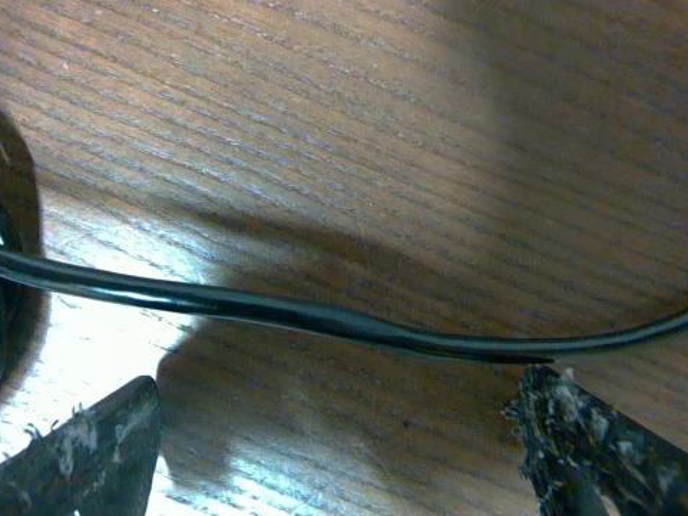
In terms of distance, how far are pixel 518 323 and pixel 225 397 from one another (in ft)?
0.203

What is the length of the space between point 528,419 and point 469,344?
0.060 feet

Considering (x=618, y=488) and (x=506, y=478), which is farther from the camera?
(x=506, y=478)

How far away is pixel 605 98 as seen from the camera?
93 millimetres

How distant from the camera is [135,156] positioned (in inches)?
3.62

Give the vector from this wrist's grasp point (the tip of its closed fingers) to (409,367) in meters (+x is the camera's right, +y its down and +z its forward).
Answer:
(0.016, -0.012, 0.001)

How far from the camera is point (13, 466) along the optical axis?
6.5 cm

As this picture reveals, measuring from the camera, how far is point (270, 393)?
0.314 feet

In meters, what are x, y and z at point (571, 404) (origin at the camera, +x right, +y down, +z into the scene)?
(0.040, 0.026, 0.083)

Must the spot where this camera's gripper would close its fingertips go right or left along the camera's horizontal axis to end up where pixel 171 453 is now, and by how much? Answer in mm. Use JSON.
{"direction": "left", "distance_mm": 33}

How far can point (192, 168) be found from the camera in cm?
9.2

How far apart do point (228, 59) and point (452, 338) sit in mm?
72

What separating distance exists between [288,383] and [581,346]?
60mm

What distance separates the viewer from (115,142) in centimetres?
9.2

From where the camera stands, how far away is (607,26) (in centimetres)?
9.2

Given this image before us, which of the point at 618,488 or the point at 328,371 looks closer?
the point at 618,488

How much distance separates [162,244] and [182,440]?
0.135 feet

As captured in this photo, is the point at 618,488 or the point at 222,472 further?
the point at 222,472

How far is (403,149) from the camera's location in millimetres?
93

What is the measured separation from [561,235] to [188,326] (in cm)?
7.8

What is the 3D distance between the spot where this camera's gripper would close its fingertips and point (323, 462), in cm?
0.9

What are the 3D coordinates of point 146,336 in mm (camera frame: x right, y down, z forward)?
(-41, 16, 94)

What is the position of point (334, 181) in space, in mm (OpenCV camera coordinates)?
(-2, -15, 93)

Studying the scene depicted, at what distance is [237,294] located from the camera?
92 mm
